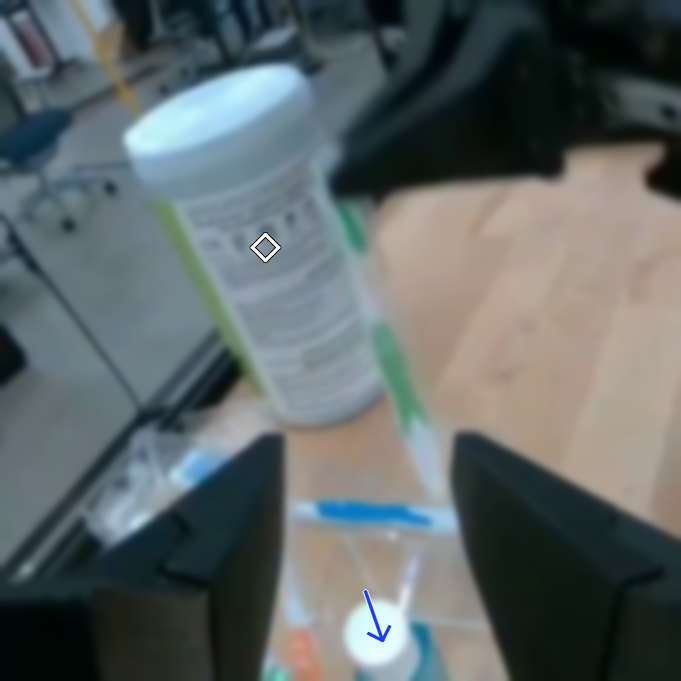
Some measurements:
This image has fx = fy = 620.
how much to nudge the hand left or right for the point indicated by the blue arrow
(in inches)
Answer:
0.6 in right
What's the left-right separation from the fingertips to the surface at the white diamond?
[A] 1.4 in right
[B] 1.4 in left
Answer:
[B] 1.4 in left
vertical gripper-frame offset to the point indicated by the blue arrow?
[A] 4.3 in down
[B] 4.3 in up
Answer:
[A] 4.3 in down
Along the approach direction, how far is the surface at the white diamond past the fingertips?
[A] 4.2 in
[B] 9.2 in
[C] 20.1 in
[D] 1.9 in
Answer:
[B] 9.2 in
